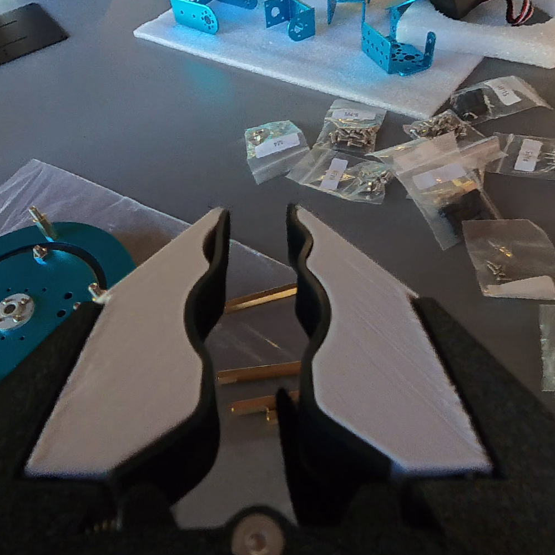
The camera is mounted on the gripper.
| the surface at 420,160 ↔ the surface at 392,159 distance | 1.6 centimetres |
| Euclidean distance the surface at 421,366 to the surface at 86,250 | 20.3 centimetres |
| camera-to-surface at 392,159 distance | 26.7 centimetres |
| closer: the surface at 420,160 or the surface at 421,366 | the surface at 421,366 |
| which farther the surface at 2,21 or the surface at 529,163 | the surface at 2,21 |
